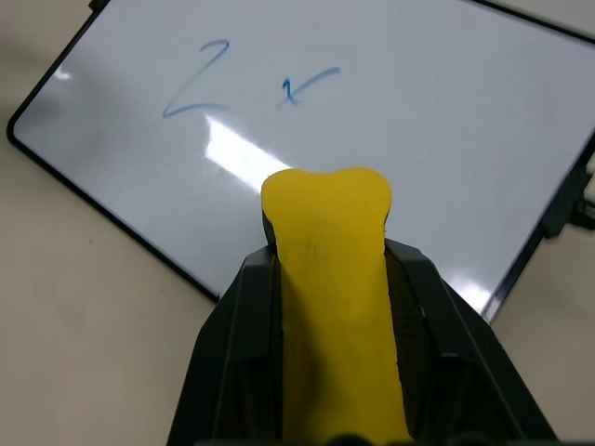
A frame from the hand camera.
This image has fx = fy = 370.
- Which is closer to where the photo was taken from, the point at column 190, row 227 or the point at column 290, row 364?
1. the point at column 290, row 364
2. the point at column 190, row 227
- 1.
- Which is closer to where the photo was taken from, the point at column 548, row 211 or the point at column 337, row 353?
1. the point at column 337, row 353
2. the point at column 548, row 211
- 1.
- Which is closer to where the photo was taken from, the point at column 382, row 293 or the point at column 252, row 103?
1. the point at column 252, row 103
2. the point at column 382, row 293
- 2.
